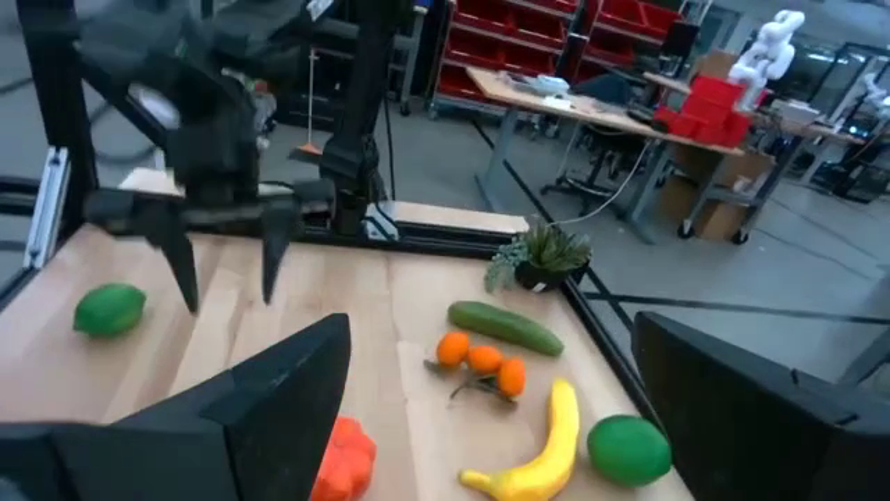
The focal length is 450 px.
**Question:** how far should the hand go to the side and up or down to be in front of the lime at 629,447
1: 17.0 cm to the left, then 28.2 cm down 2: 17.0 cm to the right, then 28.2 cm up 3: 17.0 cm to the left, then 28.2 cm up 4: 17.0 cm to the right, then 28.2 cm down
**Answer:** 4

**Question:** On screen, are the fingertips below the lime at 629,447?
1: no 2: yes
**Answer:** 1

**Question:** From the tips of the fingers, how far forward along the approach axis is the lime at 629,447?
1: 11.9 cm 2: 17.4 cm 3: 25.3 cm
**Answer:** 3

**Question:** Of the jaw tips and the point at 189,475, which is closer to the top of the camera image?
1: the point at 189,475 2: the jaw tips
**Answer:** 2

